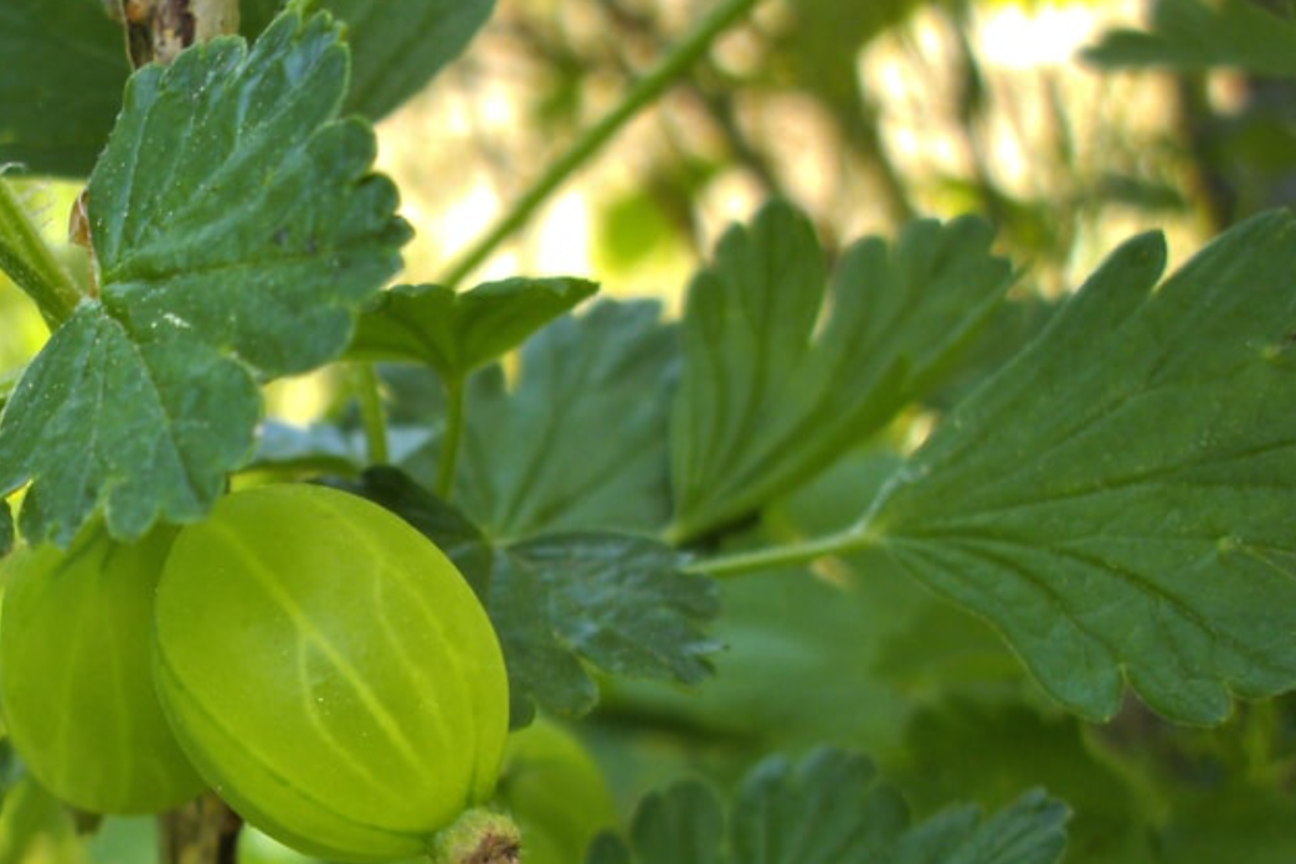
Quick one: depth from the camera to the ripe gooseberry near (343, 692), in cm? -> It's roughly 12.4 cm from the lens.
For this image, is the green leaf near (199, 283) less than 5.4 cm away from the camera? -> No
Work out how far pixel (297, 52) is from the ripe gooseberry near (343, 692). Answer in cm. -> 3.0 cm
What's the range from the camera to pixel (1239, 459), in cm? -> About 14.7 cm from the camera.
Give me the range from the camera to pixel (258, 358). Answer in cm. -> Close to 11.8 cm.
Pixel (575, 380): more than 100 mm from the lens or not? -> Yes
